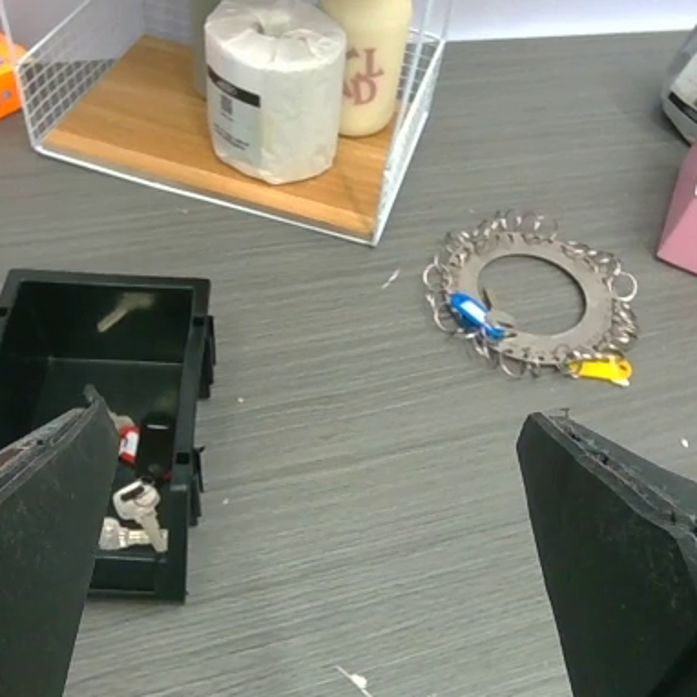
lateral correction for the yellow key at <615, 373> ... Right
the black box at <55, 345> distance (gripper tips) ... 36.3 cm
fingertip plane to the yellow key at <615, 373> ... 23.1 cm
